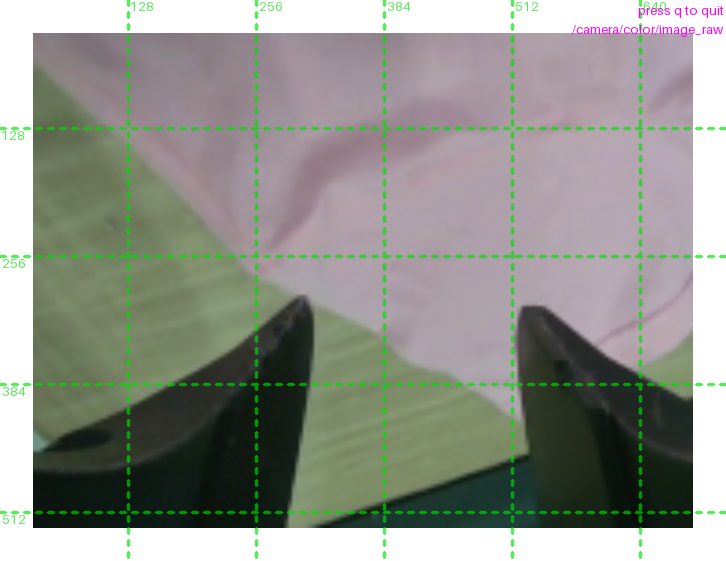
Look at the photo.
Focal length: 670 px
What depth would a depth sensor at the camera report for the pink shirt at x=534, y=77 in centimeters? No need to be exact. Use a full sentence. Measured from the camera, the pink shirt at x=534, y=77 is 22 cm away.
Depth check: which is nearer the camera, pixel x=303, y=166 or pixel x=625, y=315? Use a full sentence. Comparing pixel x=303, y=166 and pixel x=625, y=315, the smaller distance from the camera belongs to pixel x=303, y=166.
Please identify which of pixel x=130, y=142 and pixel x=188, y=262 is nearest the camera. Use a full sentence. Between pixel x=130, y=142 and pixel x=188, y=262, the lens is nearest to pixel x=130, y=142.
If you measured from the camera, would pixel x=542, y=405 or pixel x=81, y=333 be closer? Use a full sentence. In the comparison between pixel x=542, y=405 and pixel x=81, y=333, the closer to the camera is pixel x=542, y=405.
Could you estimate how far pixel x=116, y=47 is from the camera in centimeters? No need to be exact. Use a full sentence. The camera is separated from pixel x=116, y=47 by 19 cm.
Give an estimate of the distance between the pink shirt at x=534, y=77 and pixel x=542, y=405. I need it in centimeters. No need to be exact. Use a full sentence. The distance from the pink shirt at x=534, y=77 to pixel x=542, y=405 is 14 cm.
